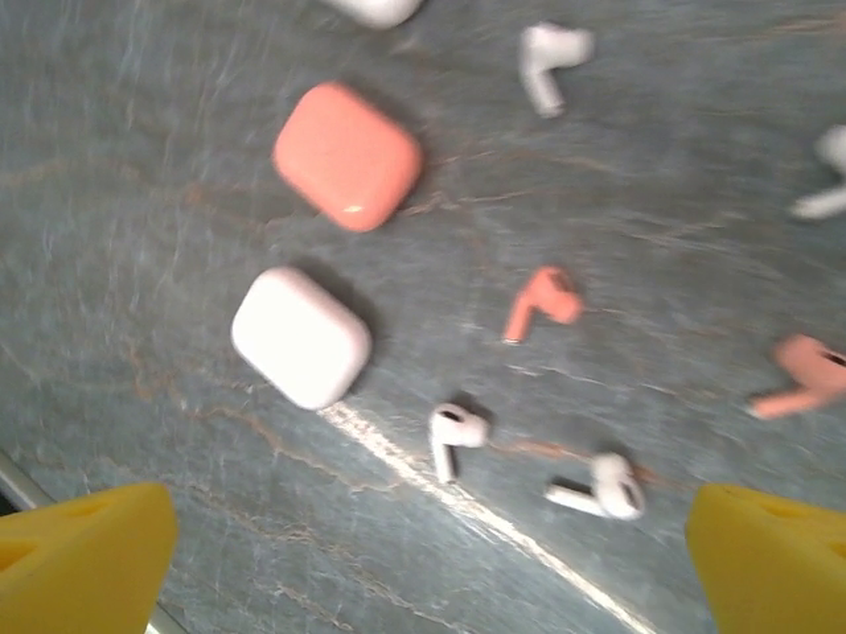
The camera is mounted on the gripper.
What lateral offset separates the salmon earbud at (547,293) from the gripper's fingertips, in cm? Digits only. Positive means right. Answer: 4.2
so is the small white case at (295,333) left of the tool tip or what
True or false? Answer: True
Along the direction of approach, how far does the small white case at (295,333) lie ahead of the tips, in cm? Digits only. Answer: 11.8
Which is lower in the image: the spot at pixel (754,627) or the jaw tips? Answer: The spot at pixel (754,627)
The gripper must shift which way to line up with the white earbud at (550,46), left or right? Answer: right
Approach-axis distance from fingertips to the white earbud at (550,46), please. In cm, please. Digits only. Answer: 14.0
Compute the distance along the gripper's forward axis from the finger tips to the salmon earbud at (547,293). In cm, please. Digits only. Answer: 10.1
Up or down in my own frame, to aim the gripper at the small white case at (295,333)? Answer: down
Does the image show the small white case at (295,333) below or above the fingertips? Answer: Above
